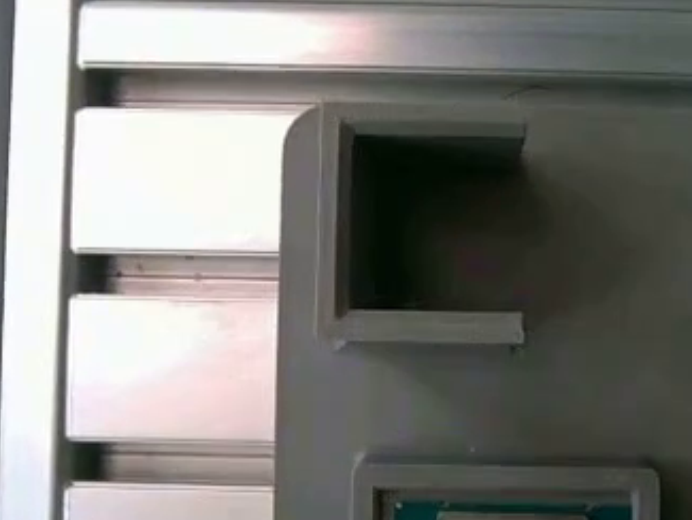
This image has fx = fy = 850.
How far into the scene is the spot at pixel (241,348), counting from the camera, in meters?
0.18
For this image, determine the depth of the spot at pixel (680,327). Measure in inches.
6
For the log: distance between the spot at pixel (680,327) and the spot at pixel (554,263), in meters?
0.03
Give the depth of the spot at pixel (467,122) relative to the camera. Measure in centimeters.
14
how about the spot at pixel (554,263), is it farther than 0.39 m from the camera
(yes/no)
no
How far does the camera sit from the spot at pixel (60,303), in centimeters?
19
